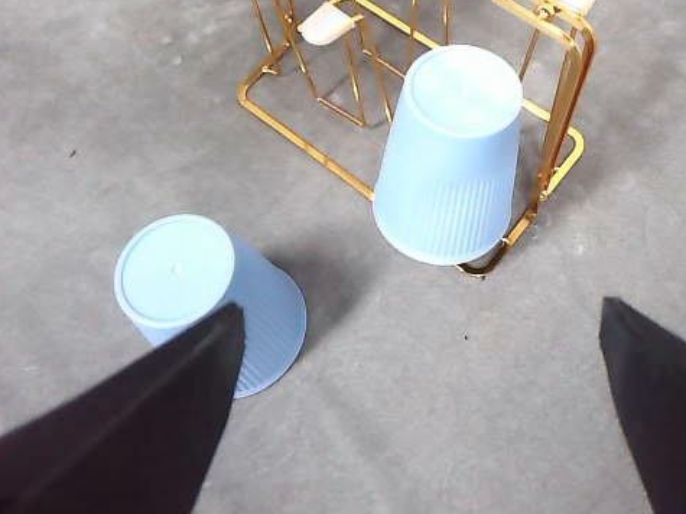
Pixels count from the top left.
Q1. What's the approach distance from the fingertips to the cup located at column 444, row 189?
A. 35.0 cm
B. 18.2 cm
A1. B

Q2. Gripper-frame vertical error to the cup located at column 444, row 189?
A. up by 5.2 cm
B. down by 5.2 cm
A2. B

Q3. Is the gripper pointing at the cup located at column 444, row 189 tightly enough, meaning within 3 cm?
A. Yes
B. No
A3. B

